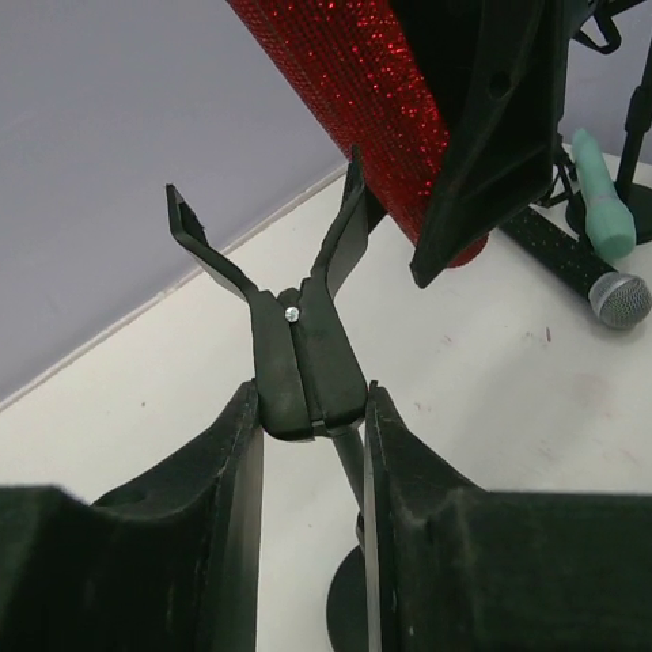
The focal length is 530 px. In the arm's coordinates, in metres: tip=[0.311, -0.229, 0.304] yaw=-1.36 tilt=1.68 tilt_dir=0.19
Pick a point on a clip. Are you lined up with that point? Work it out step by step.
Clip: at (298, 341)
Going straight down, the gripper lands at: (319, 399)
Gap right in the image ≈ -0.001 m
Gap up in the image ≈ 0.003 m
Image right, in the arm's axes = (cos(yaw), sin(yaw)) = (cos(-1.36), sin(-1.36)) = (0.209, -0.978)
Image up, in the arm's axes = (-sin(yaw), cos(yaw)) = (0.978, 0.209)
Move = gap right * image right + gap up * image up = -0.001 * (0.209, -0.978) + 0.003 * (0.978, 0.209) = (0.003, 0.002) m
Goal = tip + move = (0.311, -0.229) + (0.003, 0.002) = (0.314, -0.227) m
Length of the move = sqrt(0.003^2 + 0.002^2) = 0.004 m
Lined up (within 0.02 m)? 0.004 < 0.02, so yes
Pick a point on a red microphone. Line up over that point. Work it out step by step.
Red microphone: at (367, 95)
Going straight down, the gripper lands at: (319, 399)
Gap right in the image ≈ 0.024 m
Gap up in the image ≈ 0.083 m
Image right, in the arm's axes = (cos(yaw), sin(yaw)) = (cos(-1.36), sin(-1.36)) = (0.209, -0.978)
Image up, in the arm's axes = (-sin(yaw), cos(yaw)) = (0.978, 0.209)
Move = gap right * image right + gap up * image up = 0.024 * (0.209, -0.978) + 0.083 * (0.978, 0.209) = (0.086, -0.006) m
Goal = tip + move = (0.311, -0.229) + (0.086, -0.006) = (0.397, -0.235) m
Length of the move = sqrt(0.086^2 + (-0.006)^2) = 0.086 m
Lined up to begin with (within 0.02 m)? 0.086 >= 0.02, so no
